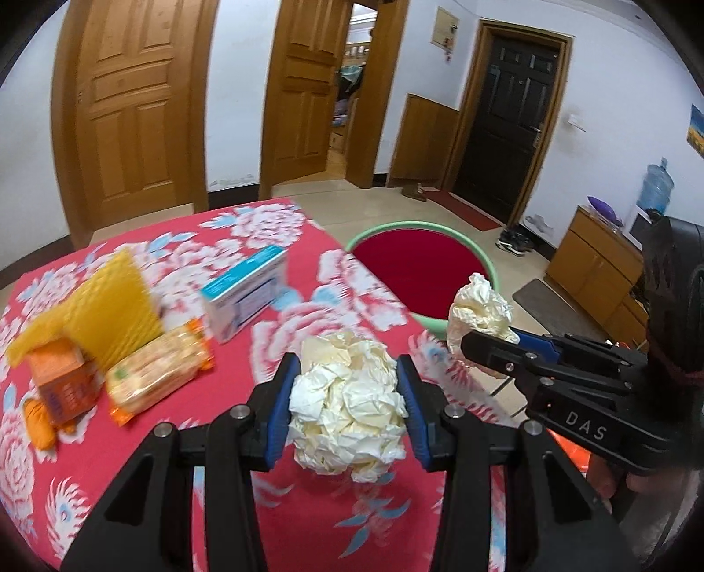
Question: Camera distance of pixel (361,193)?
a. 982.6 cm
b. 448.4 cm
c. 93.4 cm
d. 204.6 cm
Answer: d

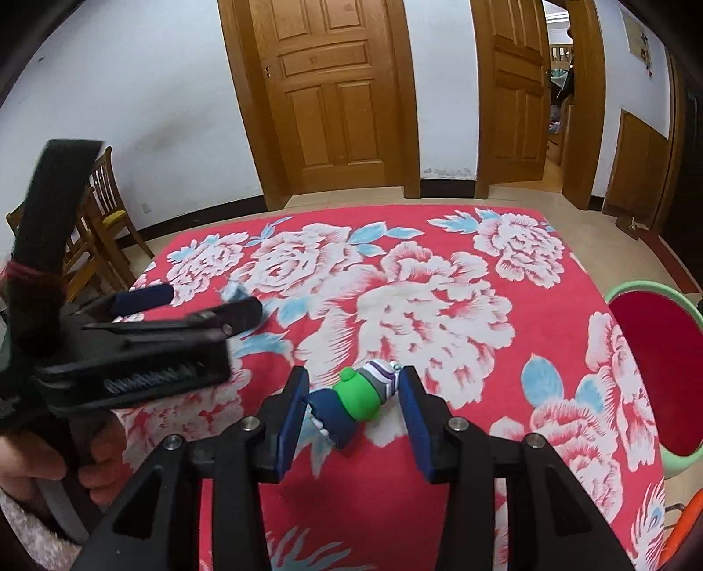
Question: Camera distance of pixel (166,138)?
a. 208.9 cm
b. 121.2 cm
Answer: b

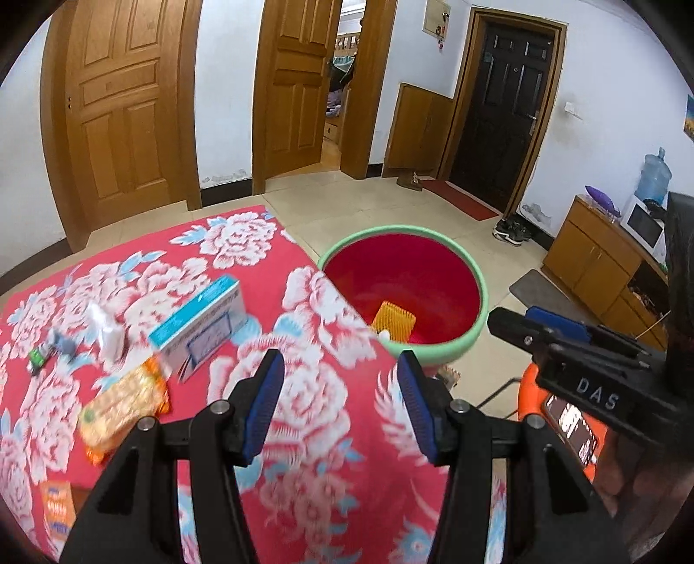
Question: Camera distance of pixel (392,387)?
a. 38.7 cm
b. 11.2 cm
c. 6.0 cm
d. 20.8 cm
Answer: d

